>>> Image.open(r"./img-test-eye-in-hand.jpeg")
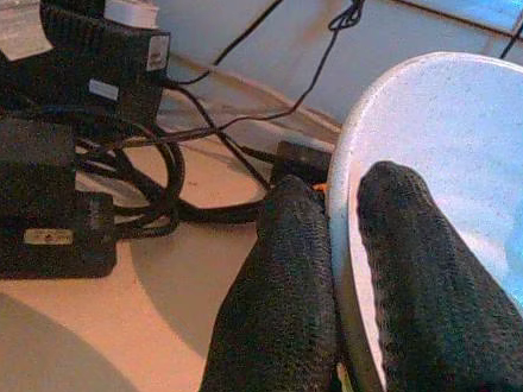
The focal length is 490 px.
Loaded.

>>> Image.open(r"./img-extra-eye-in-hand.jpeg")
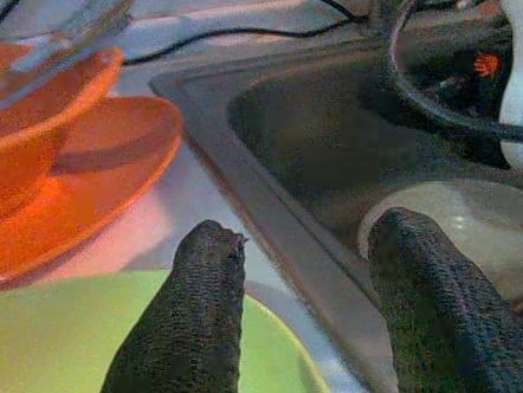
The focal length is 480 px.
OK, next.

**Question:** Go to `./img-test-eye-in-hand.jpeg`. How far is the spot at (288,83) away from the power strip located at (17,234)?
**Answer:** 30.7 cm

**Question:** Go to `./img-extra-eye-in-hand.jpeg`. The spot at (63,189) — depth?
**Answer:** 26.0 cm

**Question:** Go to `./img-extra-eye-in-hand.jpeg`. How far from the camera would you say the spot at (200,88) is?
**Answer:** 39.9 cm

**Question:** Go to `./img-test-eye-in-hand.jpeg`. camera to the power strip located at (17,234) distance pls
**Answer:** 26.9 cm

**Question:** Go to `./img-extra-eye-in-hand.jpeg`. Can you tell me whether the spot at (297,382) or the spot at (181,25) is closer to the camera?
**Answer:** the spot at (297,382)

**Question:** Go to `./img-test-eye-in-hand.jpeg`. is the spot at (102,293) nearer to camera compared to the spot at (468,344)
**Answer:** no

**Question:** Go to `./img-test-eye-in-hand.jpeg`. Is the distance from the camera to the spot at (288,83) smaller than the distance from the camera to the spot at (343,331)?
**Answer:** no

